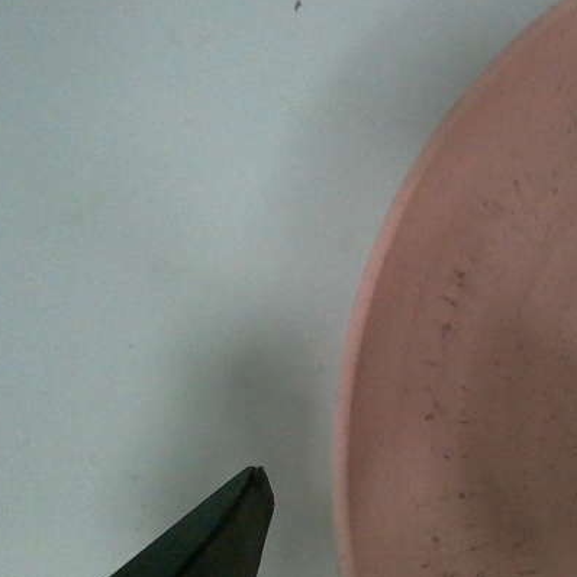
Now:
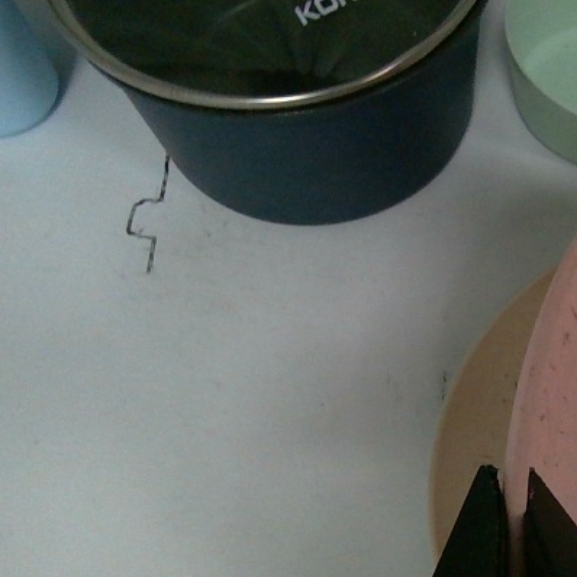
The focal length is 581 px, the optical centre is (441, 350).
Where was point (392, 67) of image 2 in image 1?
out of view
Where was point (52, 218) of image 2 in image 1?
out of view
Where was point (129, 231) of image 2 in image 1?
out of view
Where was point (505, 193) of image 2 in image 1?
out of view
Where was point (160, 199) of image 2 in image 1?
out of view
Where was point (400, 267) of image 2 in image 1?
out of view
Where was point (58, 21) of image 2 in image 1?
out of view
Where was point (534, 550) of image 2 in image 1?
on the gripper
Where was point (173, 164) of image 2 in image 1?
out of view
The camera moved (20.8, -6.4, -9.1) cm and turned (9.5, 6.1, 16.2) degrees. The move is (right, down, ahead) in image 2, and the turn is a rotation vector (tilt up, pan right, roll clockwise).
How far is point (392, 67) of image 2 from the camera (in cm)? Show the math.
Match in image 1: out of view, so can't triangulate
Depth ≈ 19.7 cm
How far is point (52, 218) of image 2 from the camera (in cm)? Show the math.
Match in image 1: out of view, so can't triangulate
Depth ≈ 27.9 cm
